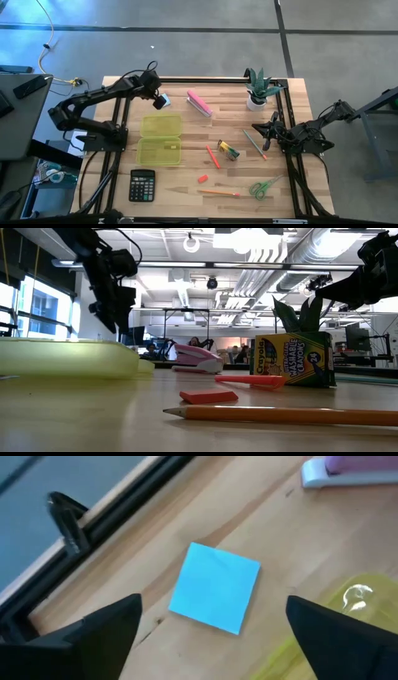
is point (x=309, y=559) nearer to camera compared to point (x=319, y=610)
Return a boolean.
false
Which is closer: point (x=289, y=629), point (x=306, y=641)? Use a full sentence.
In this photo, of point (x=289, y=629) and point (x=306, y=641), the one closer to the camera is point (x=306, y=641).
Along the viewing direction, how far away is point (x=17, y=493)? No need to be exact. Tell me briefly.
Point (x=17, y=493) appears at a camera distance of 1.02 m.
Between point (x=306, y=641) and the black frame rail at (x=112, y=513), how far is it? No need to be exact. Use a full sentence.
Measured point to point, the black frame rail at (x=112, y=513) and point (x=306, y=641) are 0.22 m apart.
So how far away from us is the black frame rail at (x=112, y=513) in this picture? No need to be exact. Use a full sentence.
Measured from the camera, the black frame rail at (x=112, y=513) is 0.23 m away.
Quick one: depth of point (x=261, y=494)? No need to be exact. Use a full sentence.
Relative to the camera, point (x=261, y=494) sits at a depth of 0.23 m.
